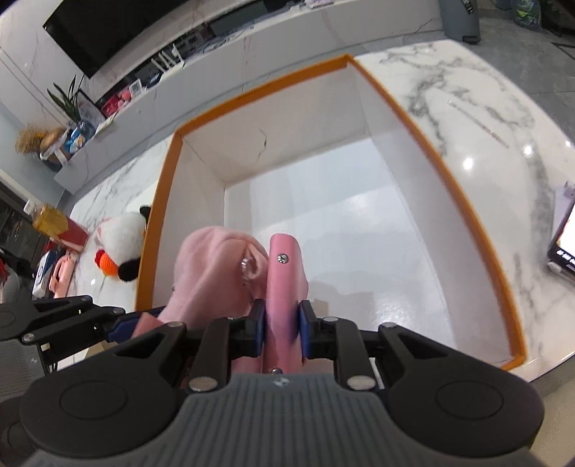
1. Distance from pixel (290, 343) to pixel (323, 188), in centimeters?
20.2
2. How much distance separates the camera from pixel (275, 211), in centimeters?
29.4
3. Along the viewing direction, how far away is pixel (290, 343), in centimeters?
11.4
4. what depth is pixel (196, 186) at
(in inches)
11.1
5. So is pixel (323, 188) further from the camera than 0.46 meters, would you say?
No.
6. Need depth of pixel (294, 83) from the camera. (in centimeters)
22.6
